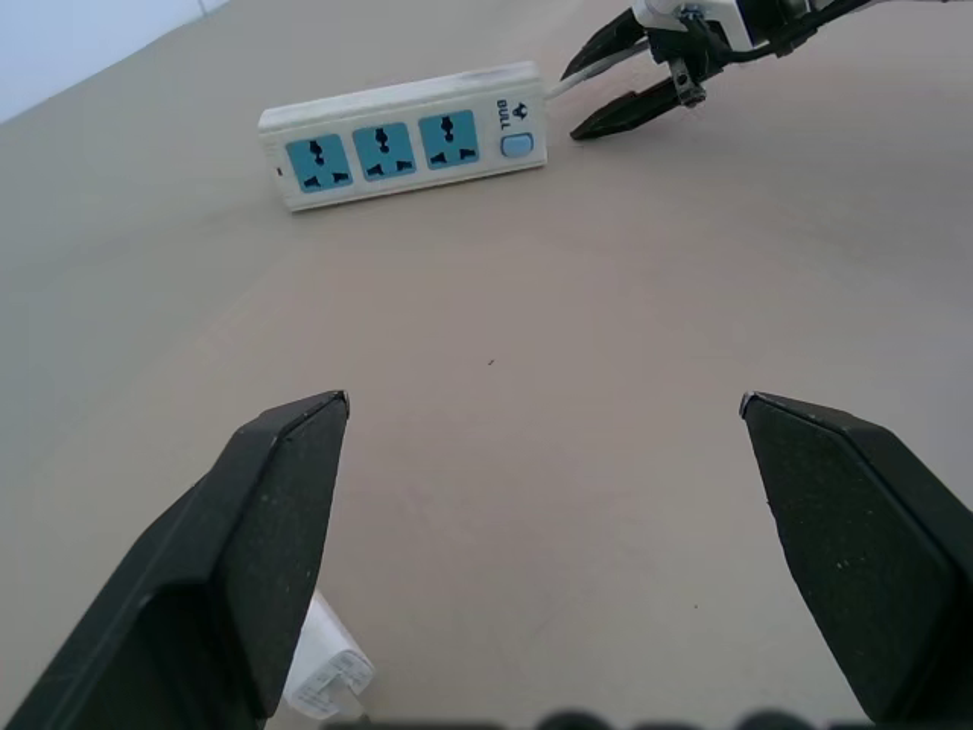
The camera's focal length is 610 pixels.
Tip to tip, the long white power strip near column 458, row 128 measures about seventeen centimetres.
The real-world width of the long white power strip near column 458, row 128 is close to six centimetres.
